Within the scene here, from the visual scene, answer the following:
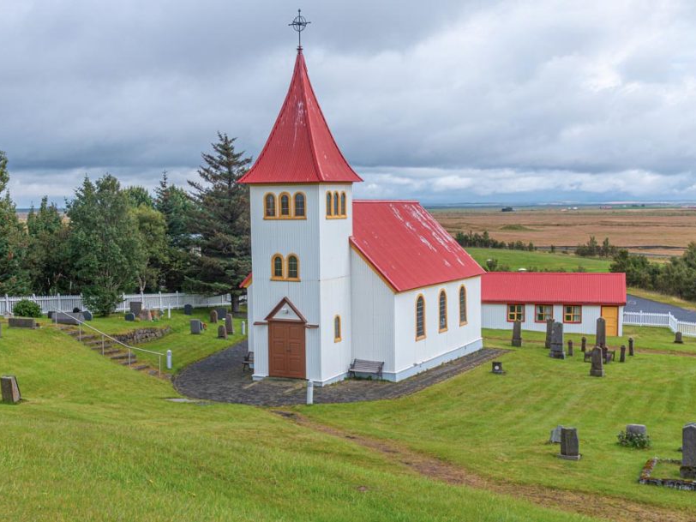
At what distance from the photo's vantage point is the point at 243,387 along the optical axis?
2864 cm

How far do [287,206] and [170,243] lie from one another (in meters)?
30.1

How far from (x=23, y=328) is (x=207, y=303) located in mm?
21674

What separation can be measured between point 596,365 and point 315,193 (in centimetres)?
1369

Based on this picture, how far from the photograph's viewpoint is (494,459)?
60.5 feet

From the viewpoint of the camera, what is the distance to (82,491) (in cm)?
1117

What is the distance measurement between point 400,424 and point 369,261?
28.6ft

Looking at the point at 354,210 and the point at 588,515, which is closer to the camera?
the point at 588,515

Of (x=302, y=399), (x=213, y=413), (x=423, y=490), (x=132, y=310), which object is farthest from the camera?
(x=132, y=310)

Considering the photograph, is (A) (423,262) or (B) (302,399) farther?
(A) (423,262)

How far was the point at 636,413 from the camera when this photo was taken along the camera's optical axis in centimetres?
2528

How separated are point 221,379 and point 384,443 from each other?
11.9m

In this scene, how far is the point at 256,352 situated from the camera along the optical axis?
30234 millimetres

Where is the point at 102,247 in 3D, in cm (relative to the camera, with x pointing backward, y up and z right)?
(-4153, 75, -1340)

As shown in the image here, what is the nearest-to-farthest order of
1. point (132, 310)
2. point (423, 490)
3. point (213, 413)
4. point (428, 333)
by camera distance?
point (423, 490) < point (213, 413) < point (428, 333) < point (132, 310)

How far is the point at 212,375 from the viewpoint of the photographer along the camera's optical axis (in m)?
31.0

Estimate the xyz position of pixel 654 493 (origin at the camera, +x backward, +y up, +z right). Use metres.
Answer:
(-15.93, -4.72, 6.22)

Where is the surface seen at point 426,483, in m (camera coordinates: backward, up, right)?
(-14.81, -4.25, 1.50)

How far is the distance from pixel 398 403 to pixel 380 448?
759 centimetres

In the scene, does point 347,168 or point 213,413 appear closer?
point 213,413

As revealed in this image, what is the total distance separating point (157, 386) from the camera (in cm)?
2812

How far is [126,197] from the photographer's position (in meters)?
42.8

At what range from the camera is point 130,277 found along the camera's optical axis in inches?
1695
